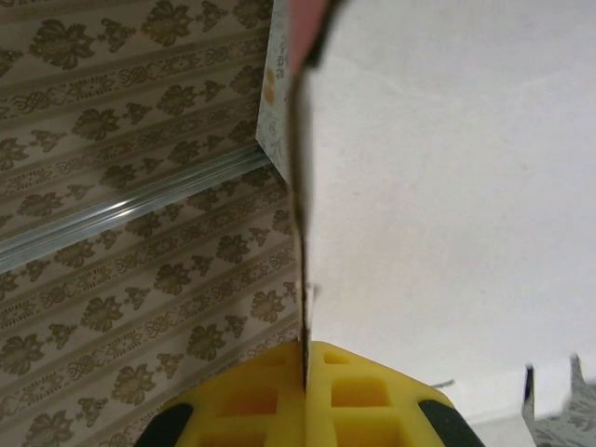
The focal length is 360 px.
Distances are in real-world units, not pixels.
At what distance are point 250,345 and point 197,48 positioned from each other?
52.2 centimetres

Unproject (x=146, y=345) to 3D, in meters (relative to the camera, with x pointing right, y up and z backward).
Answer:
(-0.279, -0.222, -0.654)

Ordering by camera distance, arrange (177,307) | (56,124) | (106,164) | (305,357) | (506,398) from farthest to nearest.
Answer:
1. (177,307)
2. (106,164)
3. (56,124)
4. (506,398)
5. (305,357)

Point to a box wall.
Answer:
[447, 186]

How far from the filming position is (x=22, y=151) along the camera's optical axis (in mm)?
533

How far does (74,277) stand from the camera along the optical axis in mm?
681

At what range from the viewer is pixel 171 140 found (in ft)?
2.282

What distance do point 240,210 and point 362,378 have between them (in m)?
0.761

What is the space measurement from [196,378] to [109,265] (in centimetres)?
27.6

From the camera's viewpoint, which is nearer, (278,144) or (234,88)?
(234,88)

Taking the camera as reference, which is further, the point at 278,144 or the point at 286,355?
the point at 278,144

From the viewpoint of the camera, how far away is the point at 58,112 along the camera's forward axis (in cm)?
51.5

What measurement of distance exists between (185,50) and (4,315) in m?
0.552

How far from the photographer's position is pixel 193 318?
27.24 inches

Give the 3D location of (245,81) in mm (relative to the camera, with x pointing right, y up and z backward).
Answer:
(-104, 265, -678)

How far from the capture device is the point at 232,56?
611 mm

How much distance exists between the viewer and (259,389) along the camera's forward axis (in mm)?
71

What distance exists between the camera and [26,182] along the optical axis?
0.580m
